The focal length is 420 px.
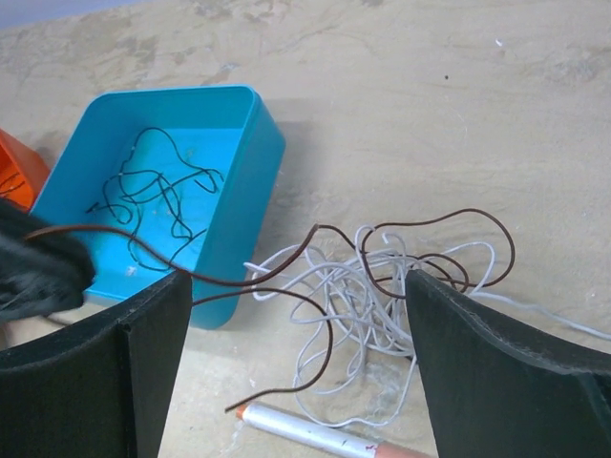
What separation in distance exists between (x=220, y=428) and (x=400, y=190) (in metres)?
0.21

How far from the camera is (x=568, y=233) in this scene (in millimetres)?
260

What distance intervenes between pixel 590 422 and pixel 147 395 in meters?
0.10

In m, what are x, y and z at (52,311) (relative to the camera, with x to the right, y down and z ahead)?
(-0.064, 0.021, 0.103)

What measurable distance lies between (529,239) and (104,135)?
37.8 cm

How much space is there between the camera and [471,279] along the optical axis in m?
0.27

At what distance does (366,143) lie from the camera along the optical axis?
0.34 metres

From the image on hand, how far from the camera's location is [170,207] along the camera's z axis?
369 millimetres

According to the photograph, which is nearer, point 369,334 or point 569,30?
point 369,334

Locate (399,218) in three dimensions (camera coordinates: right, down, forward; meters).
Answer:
(0.068, -0.007, 0.301)

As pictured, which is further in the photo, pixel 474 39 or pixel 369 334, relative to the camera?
pixel 474 39

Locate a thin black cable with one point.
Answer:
(152, 191)

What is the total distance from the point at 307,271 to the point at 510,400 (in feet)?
0.76

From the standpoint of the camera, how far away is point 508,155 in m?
0.30

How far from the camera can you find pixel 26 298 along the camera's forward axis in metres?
0.10

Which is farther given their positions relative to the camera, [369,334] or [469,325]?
[369,334]

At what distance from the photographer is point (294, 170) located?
350mm

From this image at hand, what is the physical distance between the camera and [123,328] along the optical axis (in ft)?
0.30
